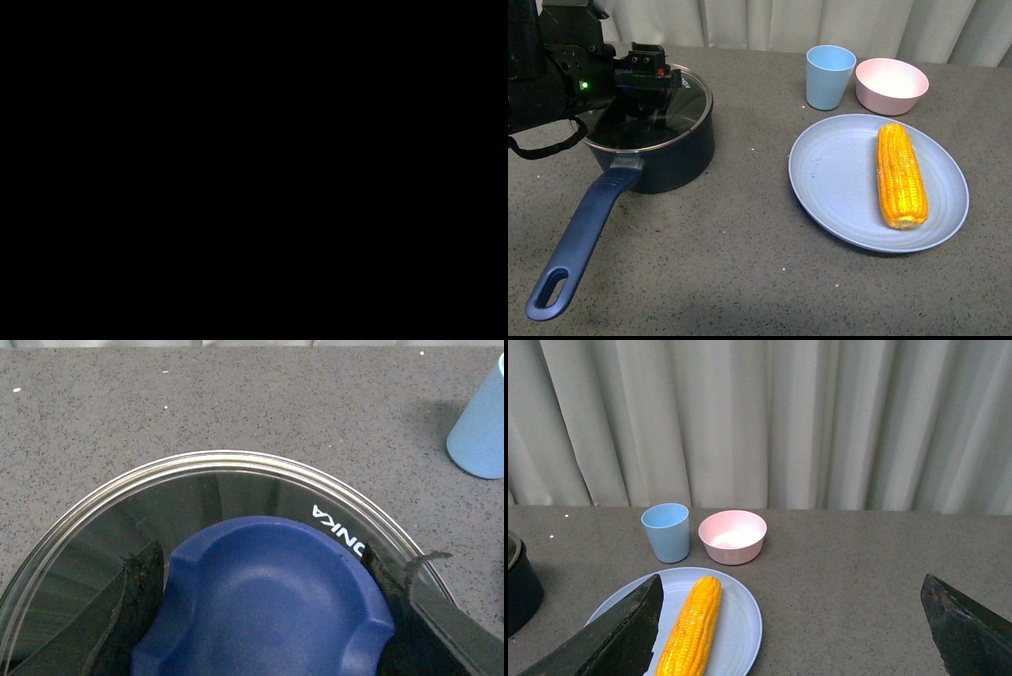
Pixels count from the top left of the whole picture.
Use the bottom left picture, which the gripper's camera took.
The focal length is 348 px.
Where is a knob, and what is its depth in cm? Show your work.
Location: (265, 617)
Edges: (161, 605), (387, 605)
Apparent size = 387 − 161 = 226 px
Actual size ≈ 5.1 cm
Depth = focal length × actual size ÷ apparent size = 348 × 5.1 ÷ 226 = 7.9 cm
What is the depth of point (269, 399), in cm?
33.2
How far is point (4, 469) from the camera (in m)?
0.267
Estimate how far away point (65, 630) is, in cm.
6.5
